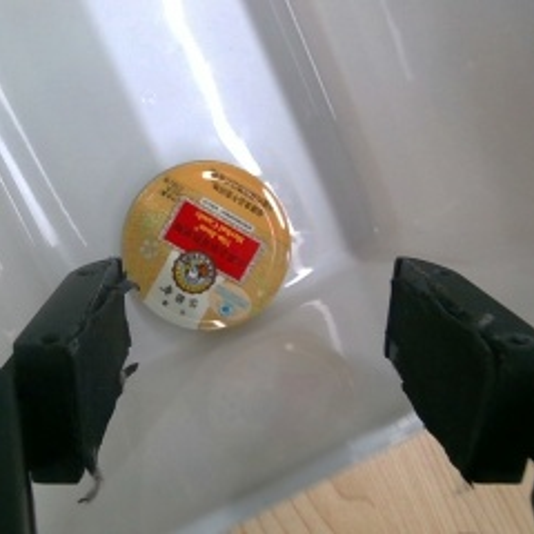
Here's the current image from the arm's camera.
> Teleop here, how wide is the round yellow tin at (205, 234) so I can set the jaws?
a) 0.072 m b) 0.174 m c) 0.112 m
a)
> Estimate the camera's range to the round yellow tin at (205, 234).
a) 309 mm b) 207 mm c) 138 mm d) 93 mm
b)
